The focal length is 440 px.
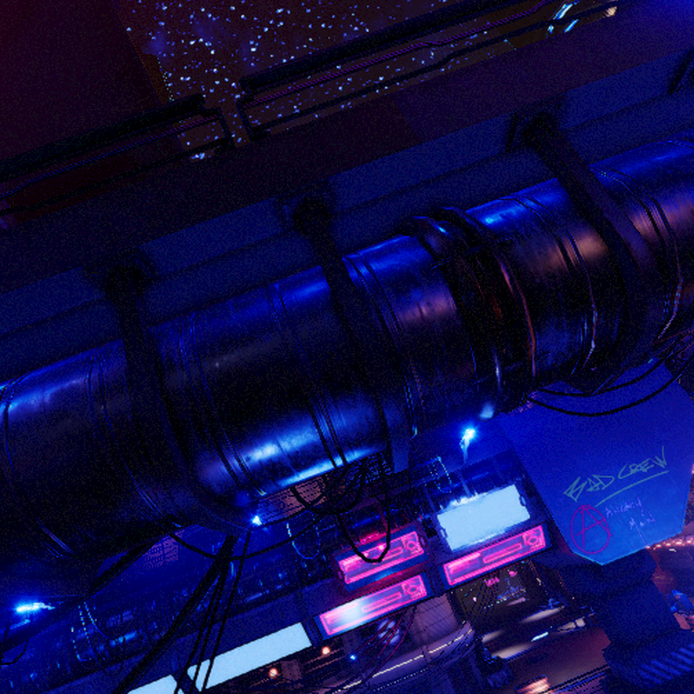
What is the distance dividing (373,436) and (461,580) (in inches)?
631

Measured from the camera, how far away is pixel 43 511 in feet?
9.77

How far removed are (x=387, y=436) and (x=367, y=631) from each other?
36.3m

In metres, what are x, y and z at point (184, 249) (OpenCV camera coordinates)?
(-1.27, -0.75, 3.51)

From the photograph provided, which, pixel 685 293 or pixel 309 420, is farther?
pixel 685 293

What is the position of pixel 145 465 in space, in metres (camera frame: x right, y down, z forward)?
(-1.42, 0.84, 3.03)

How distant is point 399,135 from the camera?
11.8 feet

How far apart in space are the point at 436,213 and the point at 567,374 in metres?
1.78

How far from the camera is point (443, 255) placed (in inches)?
131

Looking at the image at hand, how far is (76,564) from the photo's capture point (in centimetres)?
334

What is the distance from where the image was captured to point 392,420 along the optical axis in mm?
2991

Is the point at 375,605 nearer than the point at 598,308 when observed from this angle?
No

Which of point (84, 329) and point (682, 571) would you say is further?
point (682, 571)

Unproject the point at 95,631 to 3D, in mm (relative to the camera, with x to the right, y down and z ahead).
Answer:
(-9725, 11028, 16148)

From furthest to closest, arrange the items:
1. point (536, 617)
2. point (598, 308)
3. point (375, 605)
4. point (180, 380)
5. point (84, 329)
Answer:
point (536, 617) > point (375, 605) > point (84, 329) > point (598, 308) > point (180, 380)

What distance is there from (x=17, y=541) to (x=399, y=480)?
15.6 metres

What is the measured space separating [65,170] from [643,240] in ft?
16.0

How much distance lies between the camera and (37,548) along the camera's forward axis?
3.07 meters

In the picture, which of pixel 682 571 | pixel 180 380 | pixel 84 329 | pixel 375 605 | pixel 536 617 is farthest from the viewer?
pixel 536 617

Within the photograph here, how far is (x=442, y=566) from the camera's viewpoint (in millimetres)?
16095

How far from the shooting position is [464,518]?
53.4 feet

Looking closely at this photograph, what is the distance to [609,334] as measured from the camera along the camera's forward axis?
11.5 feet

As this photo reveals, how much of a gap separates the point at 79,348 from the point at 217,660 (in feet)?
53.5
